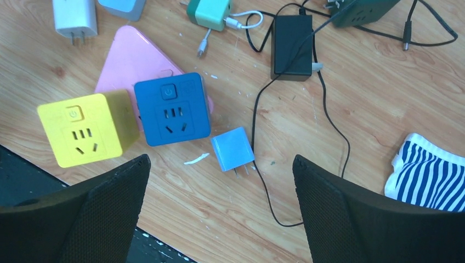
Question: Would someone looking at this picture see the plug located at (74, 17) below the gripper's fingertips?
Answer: No.

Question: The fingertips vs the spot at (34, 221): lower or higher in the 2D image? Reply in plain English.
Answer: In the 2D image, the fingertips appear higher than the spot at (34, 221).

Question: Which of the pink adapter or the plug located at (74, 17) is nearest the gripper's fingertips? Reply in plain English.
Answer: Of the pink adapter and the plug located at (74, 17), the manipulator's fingertips sit nearer to the pink adapter.

